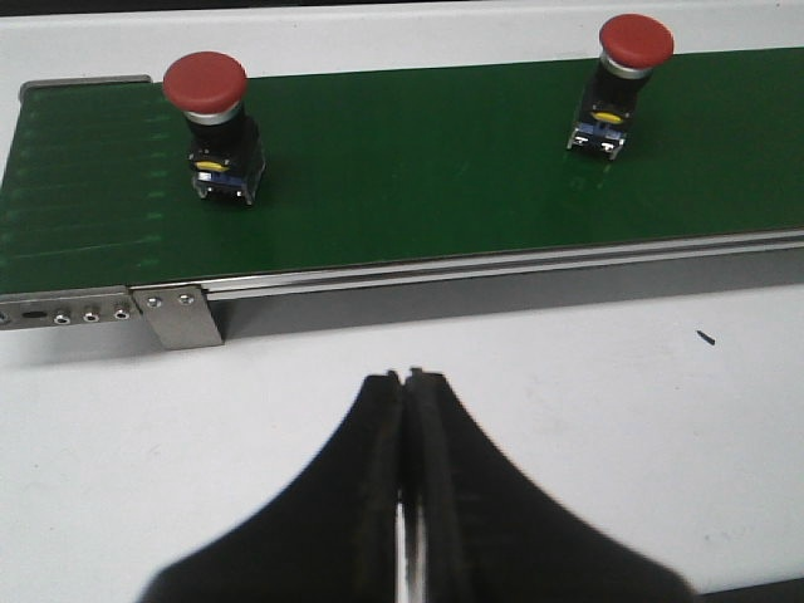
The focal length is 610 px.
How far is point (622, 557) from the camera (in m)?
0.062
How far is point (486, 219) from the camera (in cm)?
34.2
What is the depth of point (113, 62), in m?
0.494
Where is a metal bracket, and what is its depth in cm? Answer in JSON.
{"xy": [177, 313], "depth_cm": 33.1}
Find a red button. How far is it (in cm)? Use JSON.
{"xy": [205, 82], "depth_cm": 28.9}
